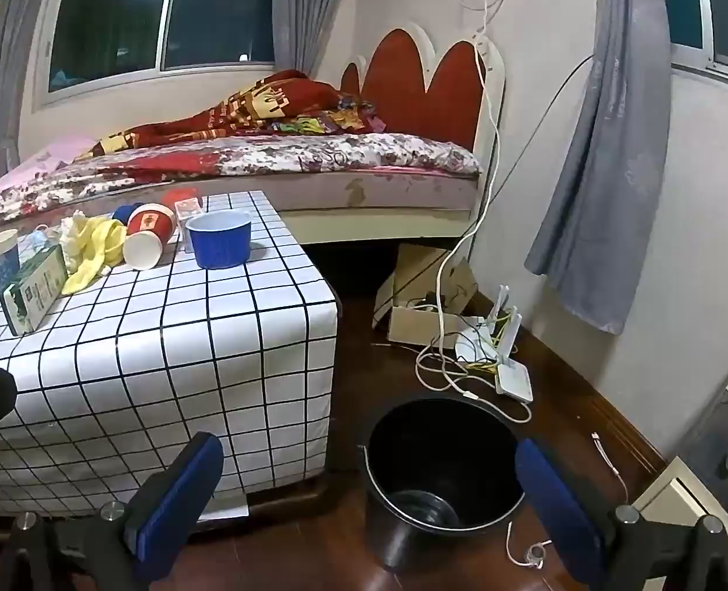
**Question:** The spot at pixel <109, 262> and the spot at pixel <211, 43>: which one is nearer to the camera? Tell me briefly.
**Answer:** The spot at pixel <109, 262> sits closer.

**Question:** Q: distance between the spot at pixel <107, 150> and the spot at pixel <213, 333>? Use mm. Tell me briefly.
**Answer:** approx 1449 millimetres

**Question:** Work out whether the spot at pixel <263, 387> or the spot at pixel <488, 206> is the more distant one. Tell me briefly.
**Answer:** The more distant is the spot at pixel <488, 206>.

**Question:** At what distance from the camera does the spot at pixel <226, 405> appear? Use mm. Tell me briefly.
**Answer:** Close to 333 millimetres.

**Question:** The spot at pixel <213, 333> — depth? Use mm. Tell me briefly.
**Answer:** 293 millimetres, roughly.

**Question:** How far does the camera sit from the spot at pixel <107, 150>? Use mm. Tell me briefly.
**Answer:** Around 1145 millimetres.

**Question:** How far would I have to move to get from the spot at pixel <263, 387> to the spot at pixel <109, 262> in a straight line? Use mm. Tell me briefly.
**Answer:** Roughly 274 millimetres.

